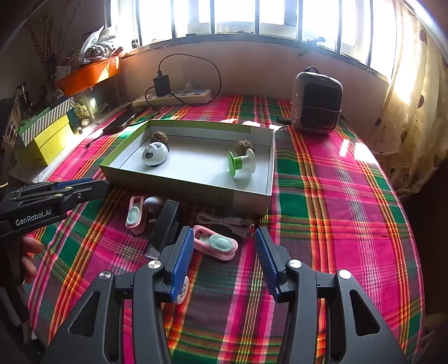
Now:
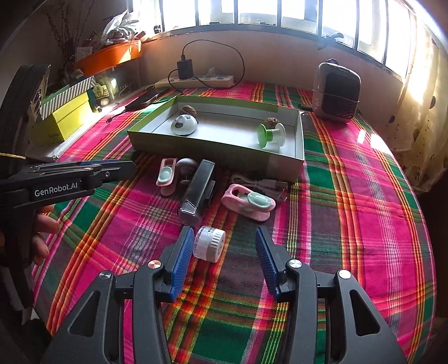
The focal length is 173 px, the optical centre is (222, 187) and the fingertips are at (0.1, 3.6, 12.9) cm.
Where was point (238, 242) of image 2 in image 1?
[203, 282]
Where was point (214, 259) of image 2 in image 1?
[180, 300]
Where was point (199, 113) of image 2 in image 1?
[171, 137]
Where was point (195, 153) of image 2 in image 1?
[162, 190]
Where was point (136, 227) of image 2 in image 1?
[112, 266]
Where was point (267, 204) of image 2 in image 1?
[229, 247]
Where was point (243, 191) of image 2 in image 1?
[205, 233]
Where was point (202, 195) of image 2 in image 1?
[165, 239]
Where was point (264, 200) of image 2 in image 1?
[226, 243]
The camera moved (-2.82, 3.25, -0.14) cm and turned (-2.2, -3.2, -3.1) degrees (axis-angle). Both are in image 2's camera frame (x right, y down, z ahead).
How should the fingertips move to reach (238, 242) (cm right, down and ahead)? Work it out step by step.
Match in image 1: (203, 282)
Lens distortion: too large to triangulate
Estimated depth ≈ 14.7 cm
Right of the camera = (x - centre x) * depth / focal length = (238 - 222) * 14.7 / 173 = 1.4 cm
Down from the camera = (y - centre y) * depth / focal length = (242 - 187) * 14.7 / 173 = 4.7 cm
From the fingertips = (right, down, depth) - fingertips = (1.4, 4.7, 14.7) - (0.1, 3.6, 12.9) = (1.3, 1.1, 1.8) cm
Between the fingers? maybe
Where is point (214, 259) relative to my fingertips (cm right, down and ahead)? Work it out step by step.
Match in image 1: (180, 300)
Lens distortion: too large to triangulate
Estimated depth ≈ 11.9 cm
Right of the camera ≈ -0.6 cm
Down from the camera ≈ 5.3 cm
From the fingertips = (right, down, depth) - fingertips = (-0.6, 5.3, 11.9) - (0.1, 3.6, 12.9) = (-0.7, 1.7, -1.0) cm
Between the fingers? maybe
